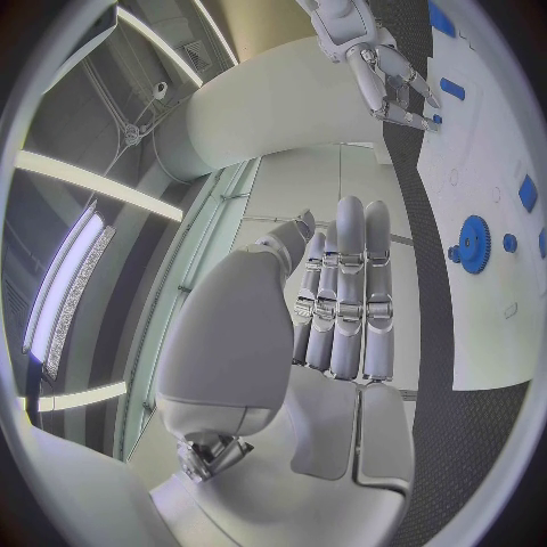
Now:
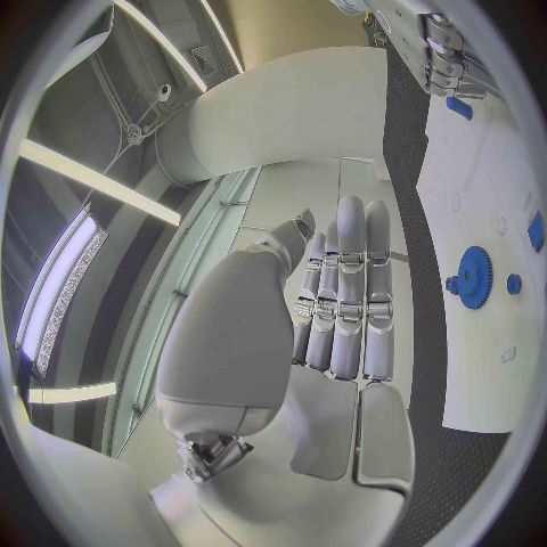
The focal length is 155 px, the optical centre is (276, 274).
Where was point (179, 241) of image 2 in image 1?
[182, 236]
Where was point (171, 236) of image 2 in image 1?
[174, 232]
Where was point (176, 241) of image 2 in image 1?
[179, 237]
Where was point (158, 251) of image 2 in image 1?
[162, 248]
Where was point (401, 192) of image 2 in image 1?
[402, 172]
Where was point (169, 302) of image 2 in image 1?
[175, 299]
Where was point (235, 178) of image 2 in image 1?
[235, 170]
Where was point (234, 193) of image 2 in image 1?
[234, 186]
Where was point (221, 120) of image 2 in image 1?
[219, 113]
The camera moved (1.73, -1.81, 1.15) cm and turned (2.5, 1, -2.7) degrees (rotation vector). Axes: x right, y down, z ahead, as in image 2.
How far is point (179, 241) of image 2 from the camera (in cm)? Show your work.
In image 1: (182, 236)
Lens distortion: too large to triangulate
Depth: about 156.0 cm
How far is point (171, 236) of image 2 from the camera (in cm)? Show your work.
In image 1: (174, 232)
Lens distortion: too large to triangulate
Depth: about 145.9 cm
